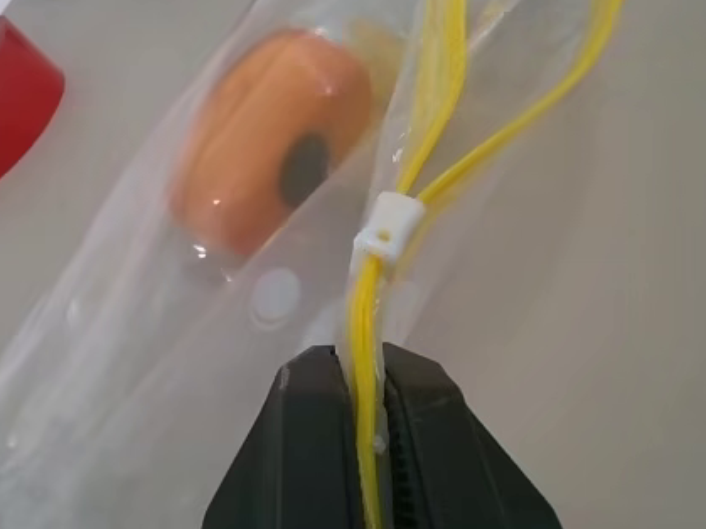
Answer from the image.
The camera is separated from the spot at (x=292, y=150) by 19 cm.
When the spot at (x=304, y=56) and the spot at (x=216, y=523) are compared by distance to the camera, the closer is the spot at (x=216, y=523).
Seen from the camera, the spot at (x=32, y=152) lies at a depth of 37 cm.
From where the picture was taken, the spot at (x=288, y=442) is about 7 cm away.
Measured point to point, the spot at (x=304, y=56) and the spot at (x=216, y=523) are 15 cm apart.
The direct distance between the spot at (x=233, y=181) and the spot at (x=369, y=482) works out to 13 cm.
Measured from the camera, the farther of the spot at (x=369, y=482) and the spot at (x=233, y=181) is the spot at (x=233, y=181).
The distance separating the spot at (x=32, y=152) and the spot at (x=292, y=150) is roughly 25 cm.
